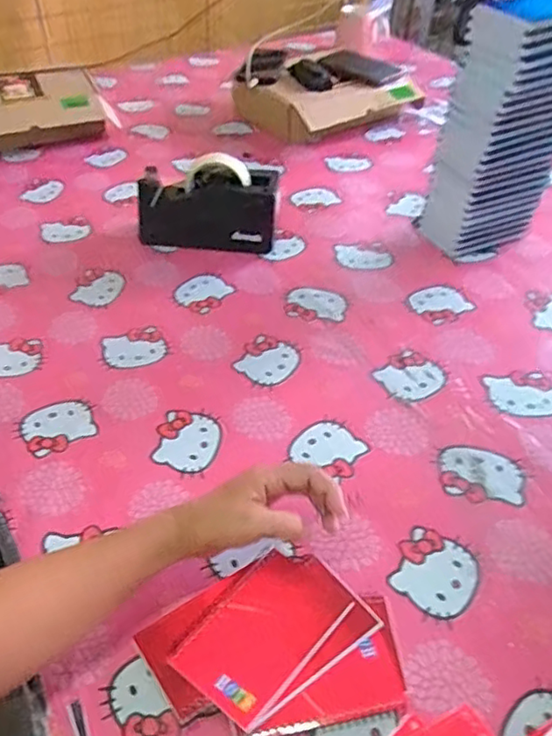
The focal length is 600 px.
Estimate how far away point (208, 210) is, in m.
0.83
